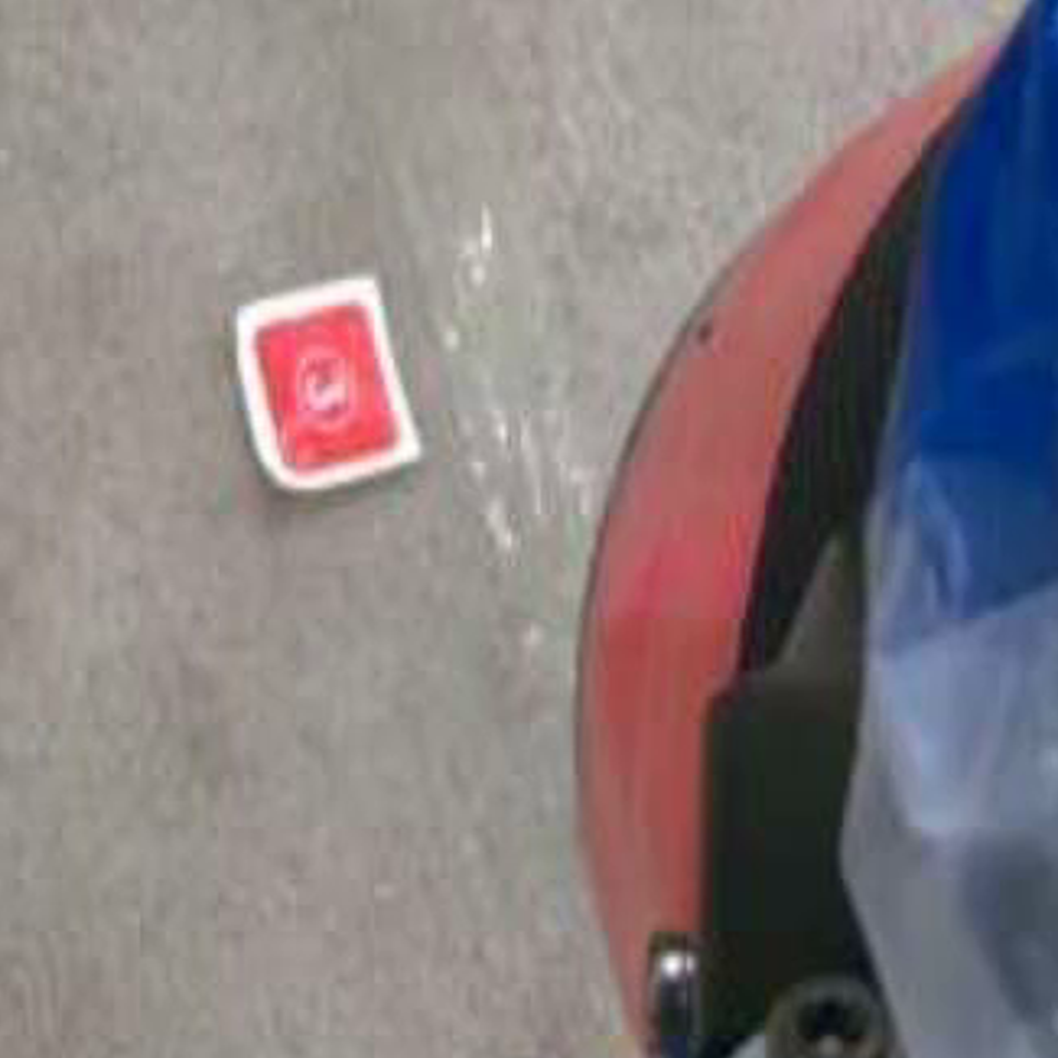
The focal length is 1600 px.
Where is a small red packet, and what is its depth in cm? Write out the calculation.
Location: (330, 392)
Endpoints: (241, 410), (398, 368)
Apparent span = √((398 − 241)² + (410 − 368)²) = 163 px
Physical span ≈ 5.0 cm
Distance from the camera = focal length × physical span / apparent span = 1600 × 5.0 / 163 = 49.1 cm
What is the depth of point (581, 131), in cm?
56.6
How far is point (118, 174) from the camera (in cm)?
48.7
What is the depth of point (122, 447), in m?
0.47
